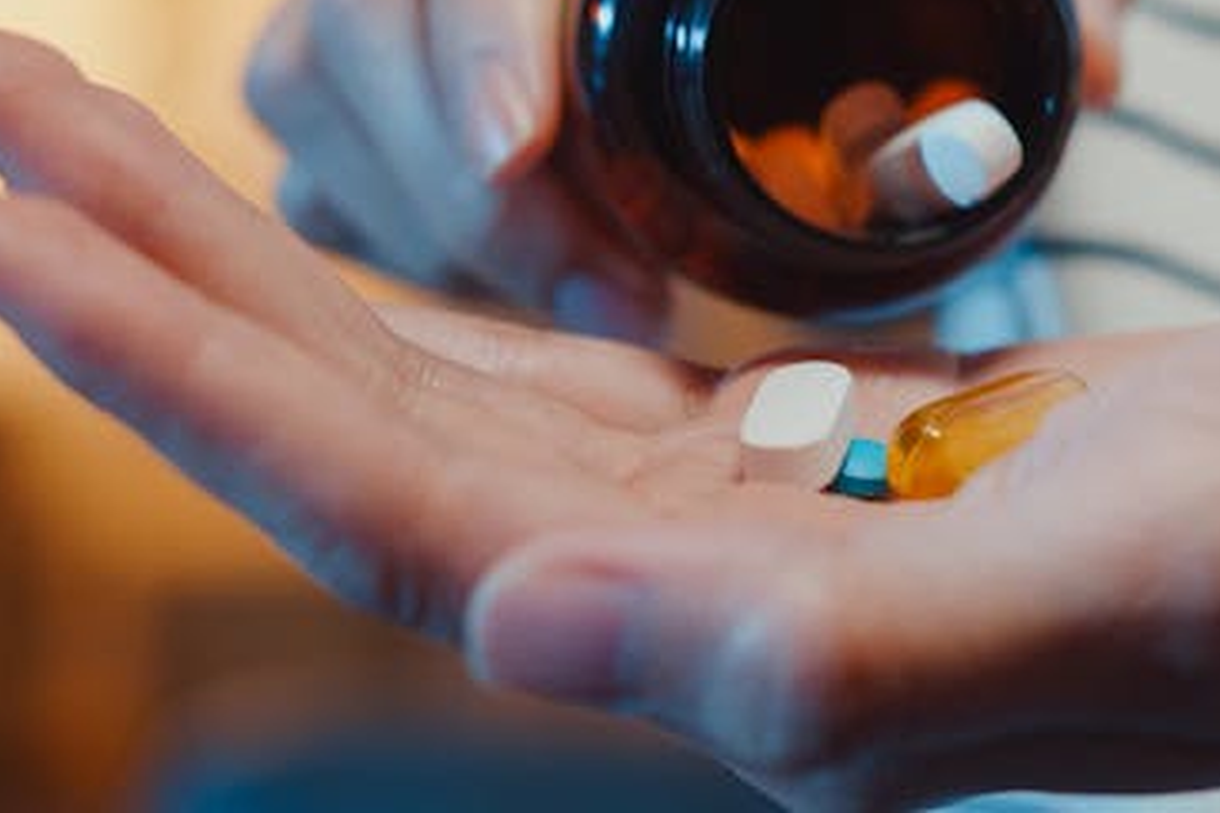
- Please, the length of the orange capsule at (971,431)?
[a] 0.003 m
[b] 0.005 m
[c] 0.010 m
[d] 0.021 m
- d
- Find the true width of the orange capsule at (971,431). Give it in metres.
- 0.008 m
- Any idea how wide the white pill at (945,161) is, in metres?
- 0.011 m
- Can u tell how long the white pill at (945,161) is
Give it in metres.
- 0.016 m
